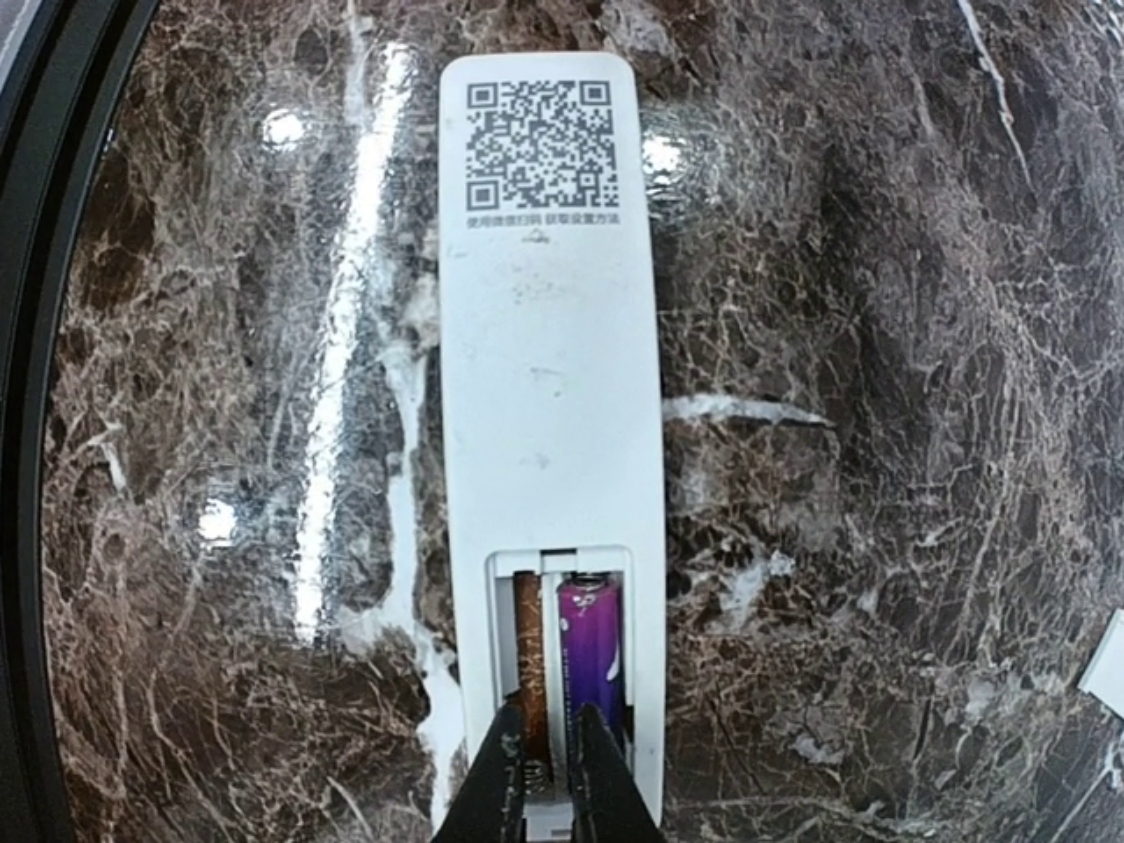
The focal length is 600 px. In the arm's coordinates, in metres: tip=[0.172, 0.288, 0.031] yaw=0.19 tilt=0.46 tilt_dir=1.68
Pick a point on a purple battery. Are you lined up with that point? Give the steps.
Purple battery: at (587, 596)
Spot straight below the gripper: (547, 721)
Offset right in the image ≈ 0.007 m
Offset up in the image ≈ 0.024 m
Image right, in the arm's axes = (cos(yaw), sin(yaw)) = (cos(0.19), sin(0.19)) = (0.982, 0.189)
Image up, in the arm's axes = (-sin(yaw), cos(yaw)) = (-0.189, 0.982)
Move = offset right × image right + offset up × image up = 0.007 × (0.982, 0.189) + 0.024 × (-0.189, 0.982) = (0.002, 0.025) m
New position = tip + move = (0.172, 0.288) + (0.002, 0.025) = (0.174, 0.313) m
Distance to move = √(0.002² + 0.025²) = 0.025 m
Lined up (within 0.02 m)? 0.025 ≥ 0.02, so no
